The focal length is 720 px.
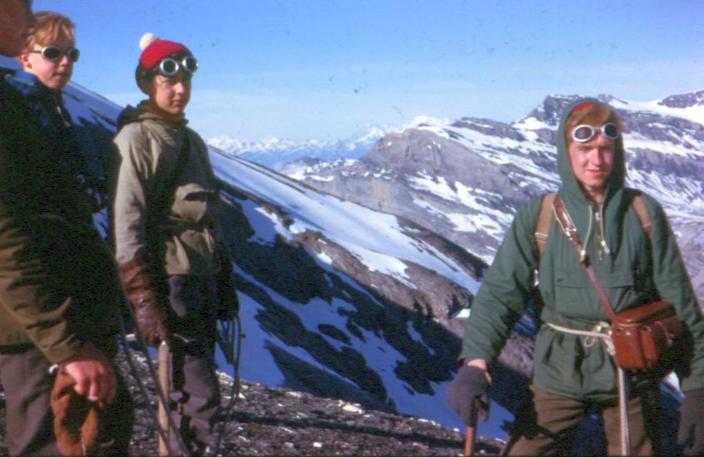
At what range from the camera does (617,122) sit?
12.9ft

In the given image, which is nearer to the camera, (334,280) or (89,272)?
(89,272)

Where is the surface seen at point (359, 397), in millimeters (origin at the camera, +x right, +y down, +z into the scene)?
(239, 5126, 21688)

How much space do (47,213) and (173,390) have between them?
190 centimetres

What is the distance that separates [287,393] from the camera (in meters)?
10.0

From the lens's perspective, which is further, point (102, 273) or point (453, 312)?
point (453, 312)

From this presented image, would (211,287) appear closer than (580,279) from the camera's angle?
No

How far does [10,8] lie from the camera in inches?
123

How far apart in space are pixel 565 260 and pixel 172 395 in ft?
8.56

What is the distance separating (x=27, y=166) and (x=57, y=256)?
417mm

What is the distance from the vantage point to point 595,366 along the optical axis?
376 centimetres

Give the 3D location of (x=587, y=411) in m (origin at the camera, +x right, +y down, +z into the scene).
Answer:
(1.28, 1.00, 3.90)

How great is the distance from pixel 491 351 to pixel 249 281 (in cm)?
2895

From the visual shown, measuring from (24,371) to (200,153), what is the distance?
2.18 meters

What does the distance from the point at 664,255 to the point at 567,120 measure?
900mm

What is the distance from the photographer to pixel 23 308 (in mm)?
2879

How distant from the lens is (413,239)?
61438 mm

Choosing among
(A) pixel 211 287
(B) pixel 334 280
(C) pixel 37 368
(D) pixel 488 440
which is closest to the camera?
(C) pixel 37 368

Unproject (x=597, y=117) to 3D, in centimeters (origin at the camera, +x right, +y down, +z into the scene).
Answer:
(134, -61, 391)

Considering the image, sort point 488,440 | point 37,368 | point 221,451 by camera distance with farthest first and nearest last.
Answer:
point 488,440 > point 221,451 > point 37,368

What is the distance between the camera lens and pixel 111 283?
346cm

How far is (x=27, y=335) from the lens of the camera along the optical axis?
307 centimetres

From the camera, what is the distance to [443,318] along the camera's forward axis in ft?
127
